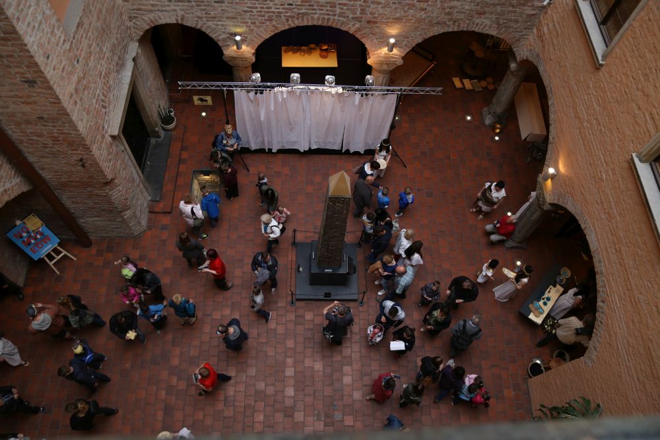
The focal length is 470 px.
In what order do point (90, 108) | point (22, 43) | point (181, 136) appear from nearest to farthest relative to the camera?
point (22, 43) → point (90, 108) → point (181, 136)

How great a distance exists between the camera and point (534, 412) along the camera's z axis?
9.90 metres

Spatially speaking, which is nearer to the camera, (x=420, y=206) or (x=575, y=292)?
(x=575, y=292)

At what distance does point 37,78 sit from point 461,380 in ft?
30.3

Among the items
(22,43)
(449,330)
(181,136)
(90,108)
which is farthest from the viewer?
(181,136)

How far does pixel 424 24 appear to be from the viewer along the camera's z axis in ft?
38.2

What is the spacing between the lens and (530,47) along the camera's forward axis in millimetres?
11906

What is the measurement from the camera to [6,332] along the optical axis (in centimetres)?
1020

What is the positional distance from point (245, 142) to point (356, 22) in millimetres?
4271

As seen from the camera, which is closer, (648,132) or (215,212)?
(648,132)

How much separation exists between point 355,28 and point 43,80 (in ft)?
23.5

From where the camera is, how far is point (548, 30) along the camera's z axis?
1116 centimetres

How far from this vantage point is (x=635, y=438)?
168cm

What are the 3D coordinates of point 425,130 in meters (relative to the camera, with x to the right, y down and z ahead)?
(2.84, -2.65, 13.99)

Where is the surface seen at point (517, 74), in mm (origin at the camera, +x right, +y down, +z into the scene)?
(5160, -4005, 12953)

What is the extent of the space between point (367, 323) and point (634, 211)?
18.9 ft

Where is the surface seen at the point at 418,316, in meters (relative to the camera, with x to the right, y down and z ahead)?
(2.07, 2.25, 10.97)

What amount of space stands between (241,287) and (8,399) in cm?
484

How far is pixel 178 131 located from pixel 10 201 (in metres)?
4.78

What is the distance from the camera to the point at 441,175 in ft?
43.2

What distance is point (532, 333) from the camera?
10.9 meters

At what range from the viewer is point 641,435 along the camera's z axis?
168 centimetres

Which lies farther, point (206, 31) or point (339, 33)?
point (339, 33)
